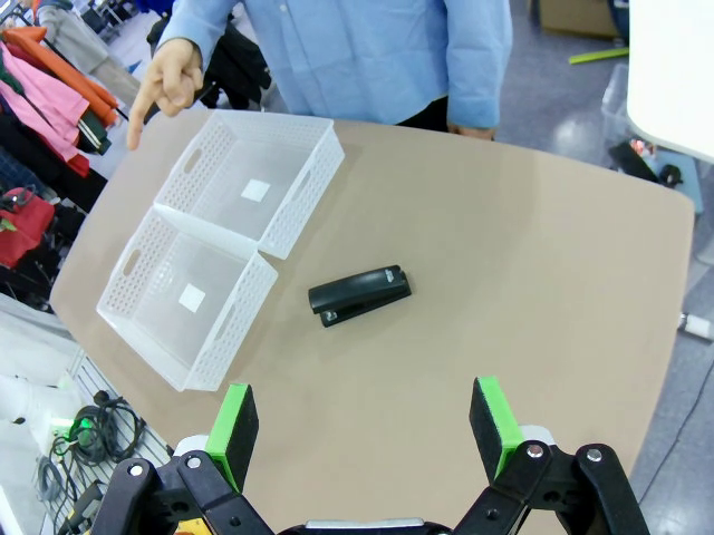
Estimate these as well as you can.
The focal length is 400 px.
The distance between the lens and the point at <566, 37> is 67 inches.
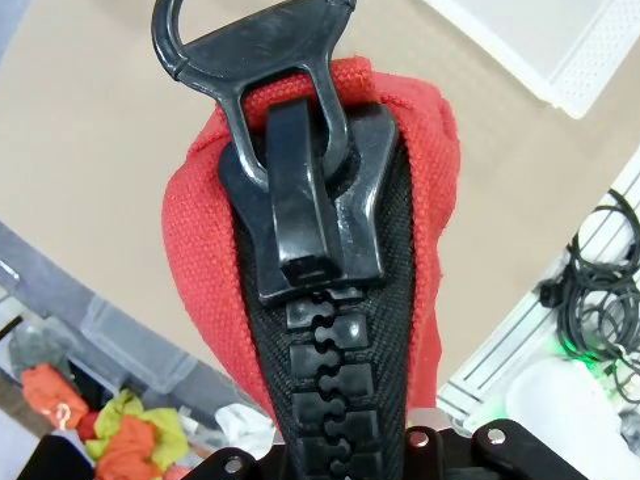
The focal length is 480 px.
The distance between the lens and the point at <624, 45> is 12 inches.
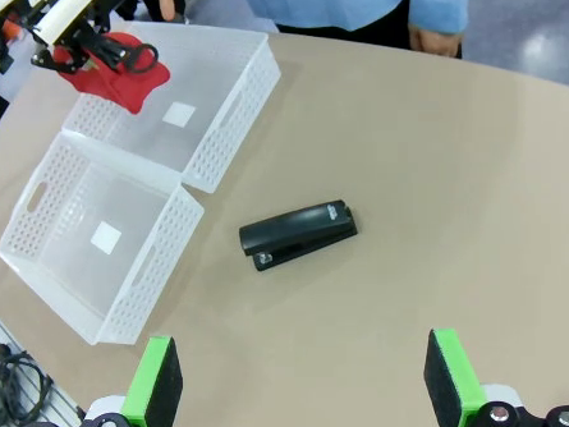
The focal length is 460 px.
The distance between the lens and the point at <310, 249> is 19 inches.
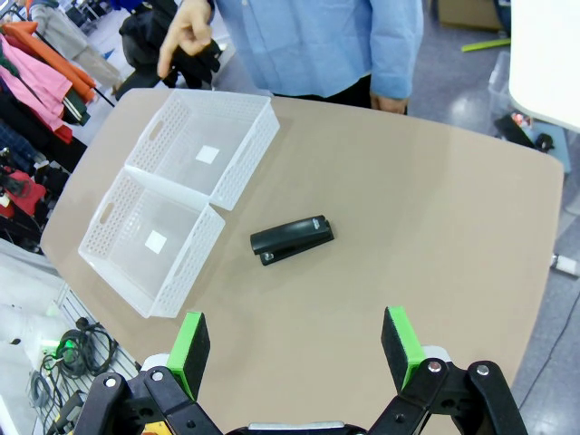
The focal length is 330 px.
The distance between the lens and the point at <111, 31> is 144 inches.
